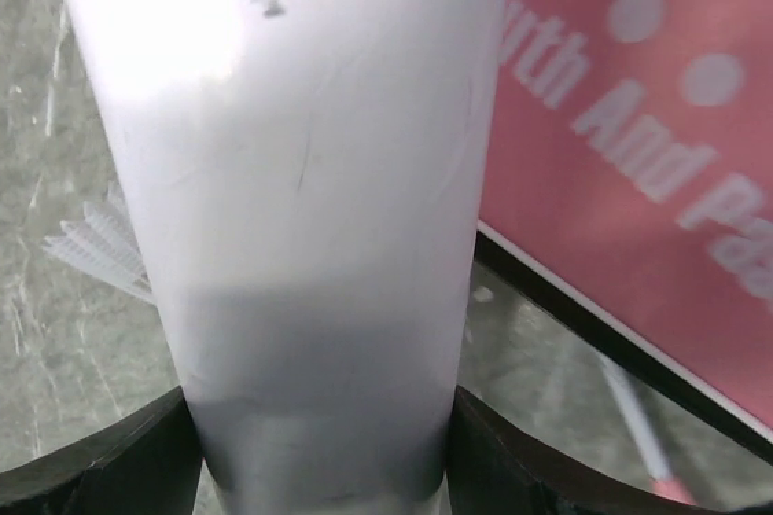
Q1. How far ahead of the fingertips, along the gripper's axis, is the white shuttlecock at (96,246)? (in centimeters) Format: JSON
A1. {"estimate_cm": 13.2}

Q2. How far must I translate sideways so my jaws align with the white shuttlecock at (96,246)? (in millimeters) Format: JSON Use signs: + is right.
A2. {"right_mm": -127}

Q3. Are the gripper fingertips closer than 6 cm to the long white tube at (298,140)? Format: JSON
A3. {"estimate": false}

